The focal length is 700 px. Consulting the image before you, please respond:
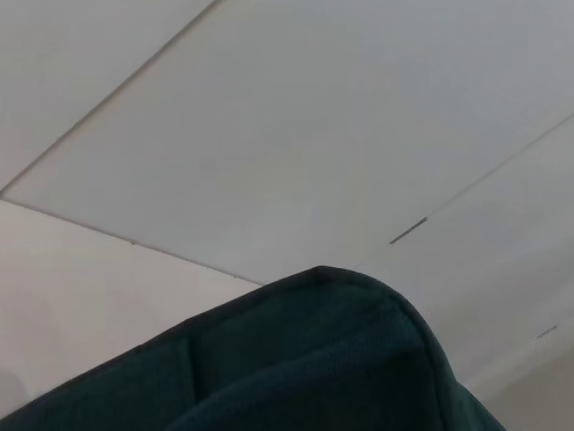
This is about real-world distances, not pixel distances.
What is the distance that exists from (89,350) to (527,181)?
18.93 inches

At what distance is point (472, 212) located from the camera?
70.7cm

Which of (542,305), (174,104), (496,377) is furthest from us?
(496,377)

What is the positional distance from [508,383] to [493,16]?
1.282 m

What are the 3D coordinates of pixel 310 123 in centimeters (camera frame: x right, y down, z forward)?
(1.5, -6.2, 46.9)

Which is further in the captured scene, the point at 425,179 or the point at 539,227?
the point at 539,227

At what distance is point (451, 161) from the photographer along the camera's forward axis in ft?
1.967

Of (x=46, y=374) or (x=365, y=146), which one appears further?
(x=365, y=146)

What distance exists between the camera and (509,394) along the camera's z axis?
164.3 cm

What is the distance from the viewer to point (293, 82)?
0.428 meters

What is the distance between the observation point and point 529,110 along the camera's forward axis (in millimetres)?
585

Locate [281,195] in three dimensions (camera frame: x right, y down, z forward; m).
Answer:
(-0.004, -0.015, 0.526)

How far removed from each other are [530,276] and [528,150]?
0.379m

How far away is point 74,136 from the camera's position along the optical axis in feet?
1.264

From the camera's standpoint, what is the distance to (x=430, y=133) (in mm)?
547

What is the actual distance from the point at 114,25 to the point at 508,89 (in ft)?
1.066

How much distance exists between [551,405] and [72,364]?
1.469m

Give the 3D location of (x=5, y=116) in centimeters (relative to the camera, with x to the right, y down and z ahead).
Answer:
(-14.1, -5.0, 35.4)

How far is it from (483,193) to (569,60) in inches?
6.63

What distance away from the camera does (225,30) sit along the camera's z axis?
37.1 centimetres

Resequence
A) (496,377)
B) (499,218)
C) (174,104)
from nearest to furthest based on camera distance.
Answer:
(174,104), (499,218), (496,377)

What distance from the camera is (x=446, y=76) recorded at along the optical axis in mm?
493

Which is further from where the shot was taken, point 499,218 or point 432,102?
point 499,218
